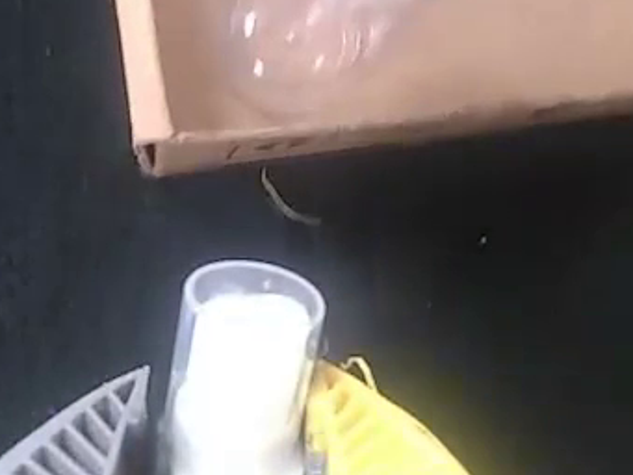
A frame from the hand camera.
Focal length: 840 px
Distance from camera to the spot at (271, 84) minus distance to the cardboard box seen at (123, 26): what is it in cm?
Answer: 5.4
i need the depth for the spot at (392, 245)
[cm]
Answer: 23.7
camera distance: the spot at (188, 164) less than the spot at (539, 47)? Answer yes or no.
Answer: yes
What's the depth of the spot at (398, 258) in this frame in cm?
Answer: 23.7
How far back from the lens is the spot at (90, 360) in cm?
Answer: 21.8
Give the depth of the spot at (277, 164) relative to the camera. [cm]
Answer: 23.3
